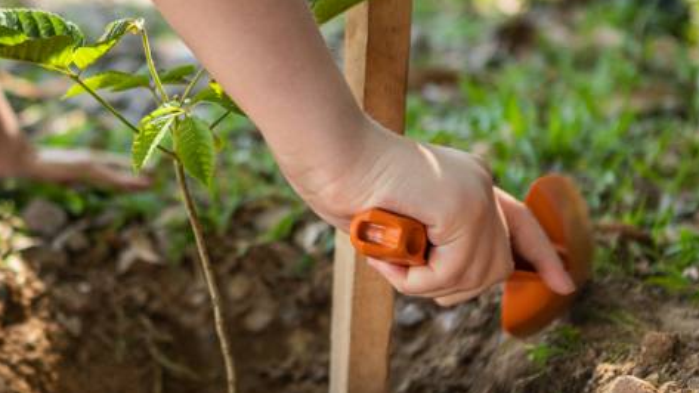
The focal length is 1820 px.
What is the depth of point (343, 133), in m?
0.990
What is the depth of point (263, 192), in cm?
142.4
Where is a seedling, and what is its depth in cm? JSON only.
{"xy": [173, 111], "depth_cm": 102.9}
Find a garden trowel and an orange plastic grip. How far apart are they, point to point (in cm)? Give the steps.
Garden trowel: at (523, 281), depth ~ 115.1 cm
Orange plastic grip: at (389, 237), depth ~ 101.0 cm
Gap in the image plane ~ 9.6 cm
Depth gap = 115.1 - 101.0 = 14.1 cm
Distance = sqrt(gap in the image plane**2 + depth gap**2) = sqrt(9.6**2 + 14.1**2) = 17.1 cm
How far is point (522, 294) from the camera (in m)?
1.156
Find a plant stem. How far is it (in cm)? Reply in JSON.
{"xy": [216, 313], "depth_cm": 110.3}
